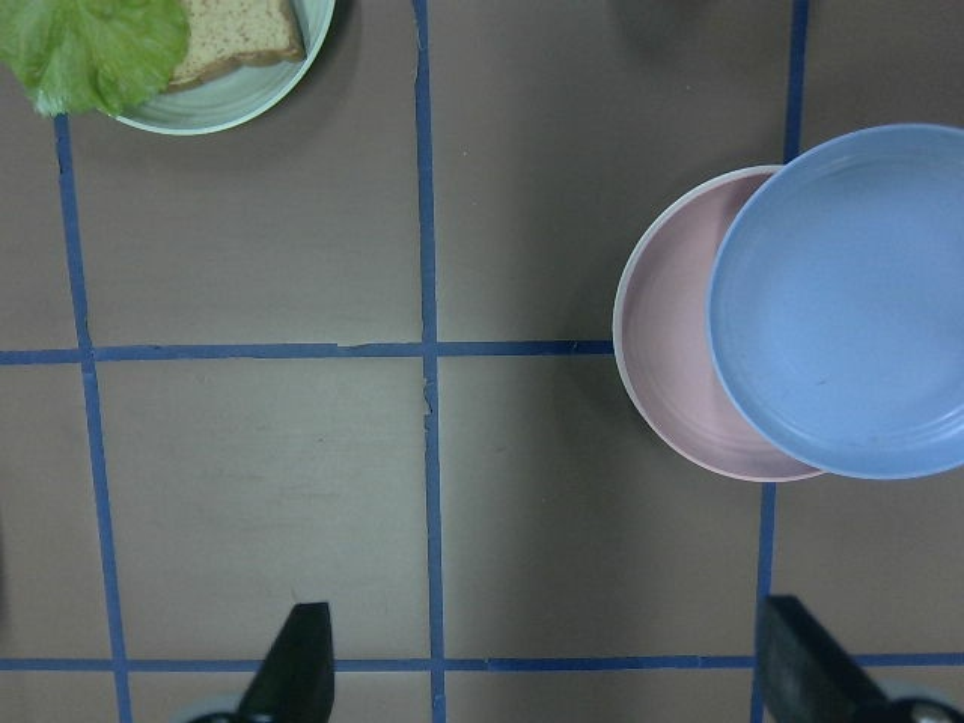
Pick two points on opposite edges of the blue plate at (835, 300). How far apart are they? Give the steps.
Real span ≈ 20.6 cm
Edge pixels: (835, 139), (835, 470)
Span in the image = 470 - 139 = 331 px
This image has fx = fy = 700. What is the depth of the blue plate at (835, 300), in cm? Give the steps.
Depth = focal length · real span / span in the image = 700 · 20.6 / 331 = 43.6 cm
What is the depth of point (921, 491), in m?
0.50
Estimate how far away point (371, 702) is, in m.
0.53
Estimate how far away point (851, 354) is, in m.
0.47
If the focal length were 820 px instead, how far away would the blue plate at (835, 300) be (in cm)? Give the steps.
Depth = focal length · real span / span in the image = 820 · 20.6 / 331 = 51.0 cm
